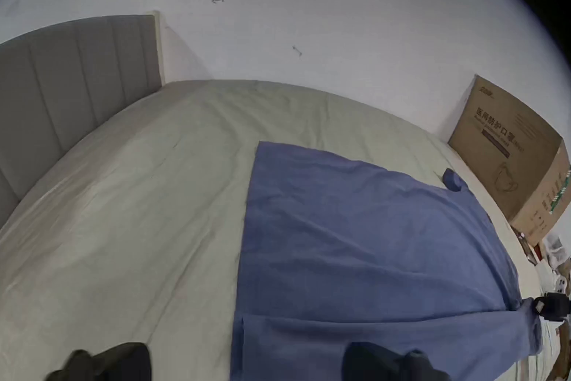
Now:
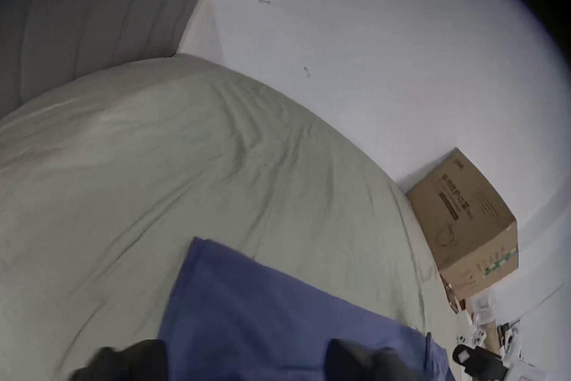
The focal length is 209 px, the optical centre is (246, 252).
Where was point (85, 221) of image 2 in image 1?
[96, 324]
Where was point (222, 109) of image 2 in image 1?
[220, 126]
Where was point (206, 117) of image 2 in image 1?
[204, 143]
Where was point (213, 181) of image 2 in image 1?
[227, 225]
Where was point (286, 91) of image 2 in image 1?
[285, 79]
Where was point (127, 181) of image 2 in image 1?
[128, 261]
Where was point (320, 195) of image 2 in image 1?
[365, 187]
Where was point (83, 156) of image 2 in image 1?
[81, 244]
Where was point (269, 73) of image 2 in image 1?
[260, 68]
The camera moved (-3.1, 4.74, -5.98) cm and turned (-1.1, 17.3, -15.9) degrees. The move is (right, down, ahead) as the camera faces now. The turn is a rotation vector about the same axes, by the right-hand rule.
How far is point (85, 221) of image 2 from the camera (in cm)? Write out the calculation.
Same point in image 1: (96, 324)
Lens distortion: too large to triangulate
Depth by eye: about 16.1 cm
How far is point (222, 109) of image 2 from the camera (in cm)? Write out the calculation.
Same point in image 1: (220, 126)
Lens distortion: too large to triangulate
Depth by eye: about 39.9 cm
